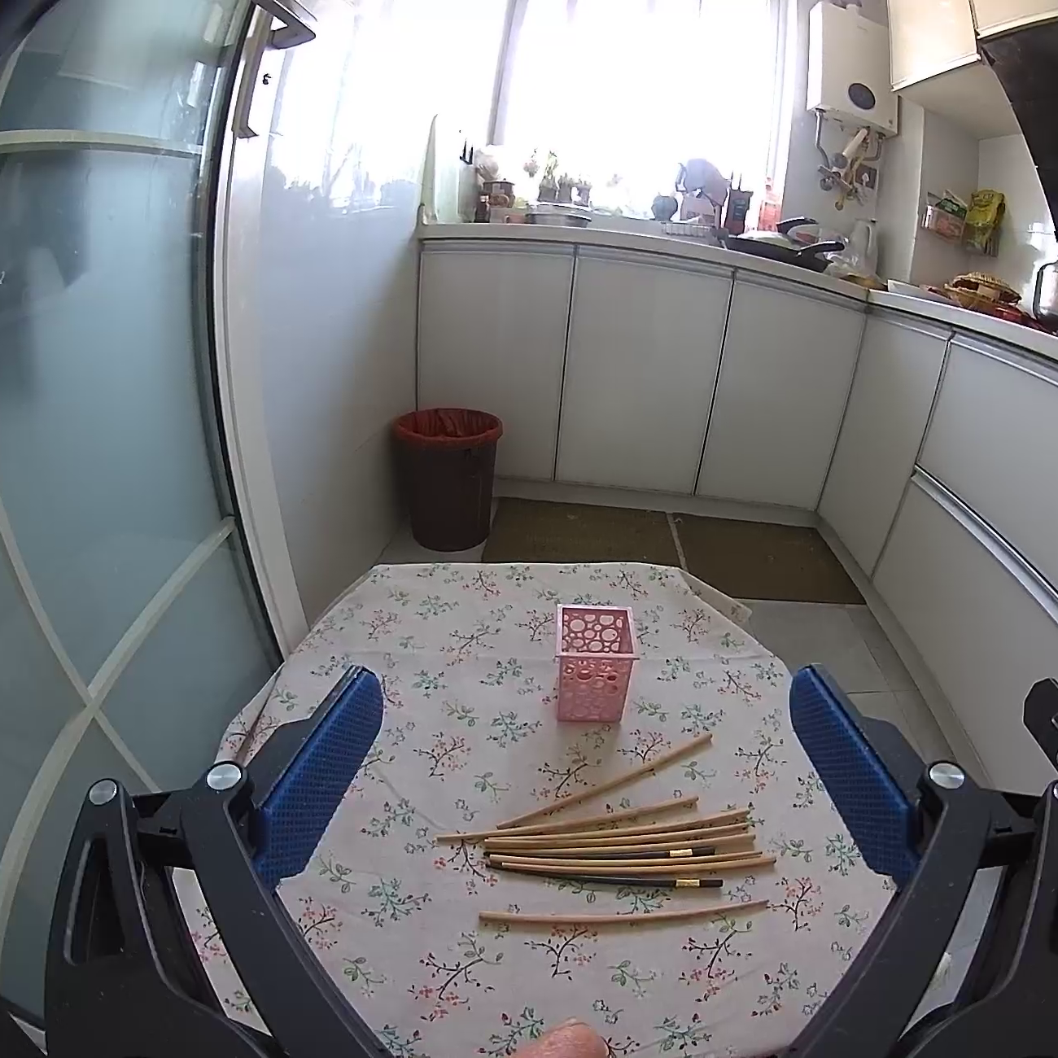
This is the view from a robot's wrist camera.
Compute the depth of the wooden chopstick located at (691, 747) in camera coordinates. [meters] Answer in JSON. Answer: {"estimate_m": 0.478}
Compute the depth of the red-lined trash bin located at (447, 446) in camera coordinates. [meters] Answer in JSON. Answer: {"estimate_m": 1.057}
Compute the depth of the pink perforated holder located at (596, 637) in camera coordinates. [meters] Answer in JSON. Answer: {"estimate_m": 0.521}
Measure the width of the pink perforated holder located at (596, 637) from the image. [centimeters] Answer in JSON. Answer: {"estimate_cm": 7.1}
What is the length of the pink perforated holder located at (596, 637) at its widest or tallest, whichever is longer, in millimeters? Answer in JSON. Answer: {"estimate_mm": 122}
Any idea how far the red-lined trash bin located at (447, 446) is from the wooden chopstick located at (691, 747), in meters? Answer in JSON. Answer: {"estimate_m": 0.822}
